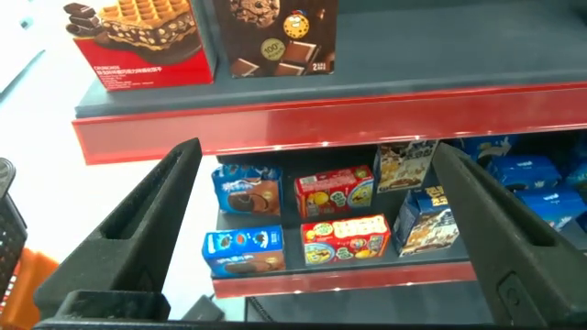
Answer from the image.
In terms of distance to the camera, between the point at (135, 219) and the point at (512, 104) the larger belongs to the point at (512, 104).
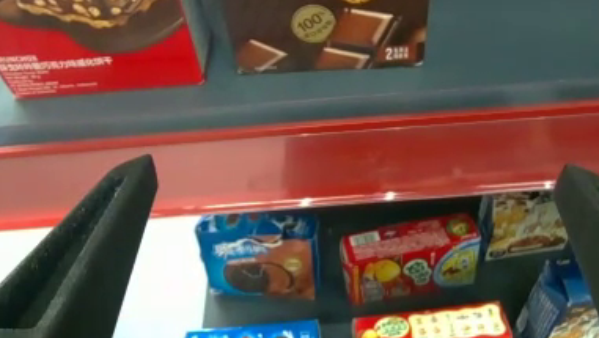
In terms of distance to the camera, between the point at (485, 106) and the point at (514, 261) the larger belongs to the point at (514, 261).
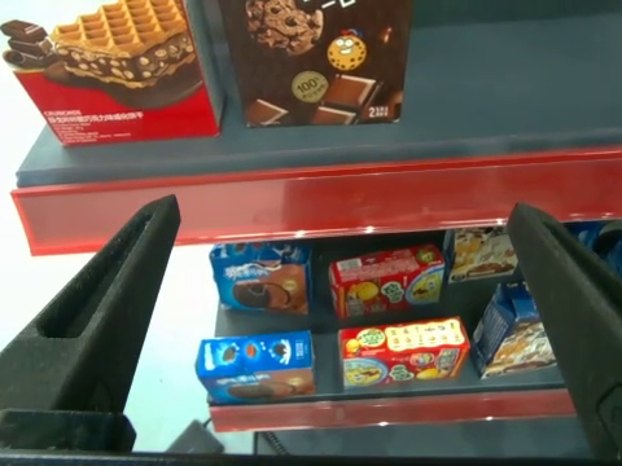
In terms of distance to the camera, between the point at (450, 47) and the point at (528, 372) the larger belongs to the point at (528, 372).
